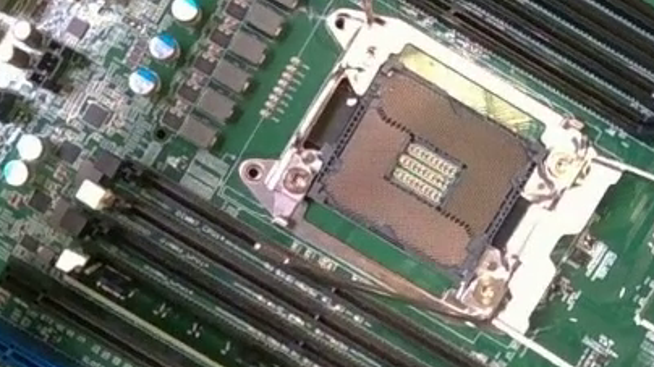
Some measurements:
How wide is the square metal processor socket, for grasping purposes?
About 59 mm
Distance of the square metal processor socket from the lens?
About 207 mm
